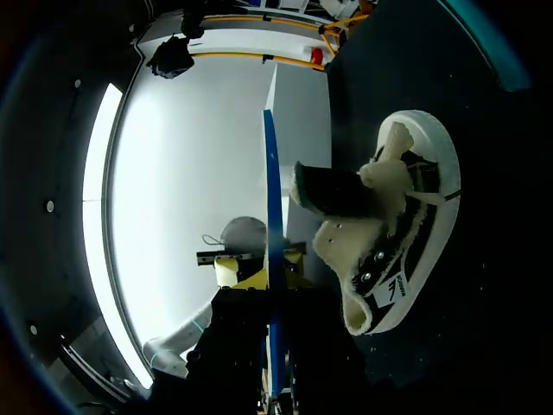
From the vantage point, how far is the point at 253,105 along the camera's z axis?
5.113 feet

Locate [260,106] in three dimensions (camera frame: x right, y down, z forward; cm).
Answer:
(-17.0, -94.5, 156.8)

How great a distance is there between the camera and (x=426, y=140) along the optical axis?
10.3cm

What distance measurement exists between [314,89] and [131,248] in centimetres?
214.6

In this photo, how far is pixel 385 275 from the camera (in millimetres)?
125

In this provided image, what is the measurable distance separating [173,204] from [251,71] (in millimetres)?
1560

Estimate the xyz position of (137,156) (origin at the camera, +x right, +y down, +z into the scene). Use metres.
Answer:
(-1.456, -0.511, 1.431)

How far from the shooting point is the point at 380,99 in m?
0.211

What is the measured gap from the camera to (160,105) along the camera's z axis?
1.419 m

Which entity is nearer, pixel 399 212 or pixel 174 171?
pixel 399 212

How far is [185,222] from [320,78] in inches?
63.39

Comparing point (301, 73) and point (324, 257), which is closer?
point (324, 257)

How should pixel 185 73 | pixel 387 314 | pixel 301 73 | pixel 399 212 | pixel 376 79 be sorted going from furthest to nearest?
pixel 185 73
pixel 301 73
pixel 376 79
pixel 387 314
pixel 399 212

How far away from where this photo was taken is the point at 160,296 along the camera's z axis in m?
1.531

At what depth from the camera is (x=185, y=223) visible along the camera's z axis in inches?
61.46

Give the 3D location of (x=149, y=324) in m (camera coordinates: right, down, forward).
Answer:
(-1.629, 1.515, 1.505)

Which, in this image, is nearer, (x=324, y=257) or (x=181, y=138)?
(x=324, y=257)

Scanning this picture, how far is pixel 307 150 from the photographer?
14.96 inches

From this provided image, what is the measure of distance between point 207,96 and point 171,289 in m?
2.024

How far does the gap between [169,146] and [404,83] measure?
6.048ft

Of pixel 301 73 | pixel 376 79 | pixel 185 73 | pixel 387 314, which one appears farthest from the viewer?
pixel 185 73

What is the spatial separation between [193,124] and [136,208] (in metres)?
1.048

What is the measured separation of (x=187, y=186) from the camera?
5.053ft
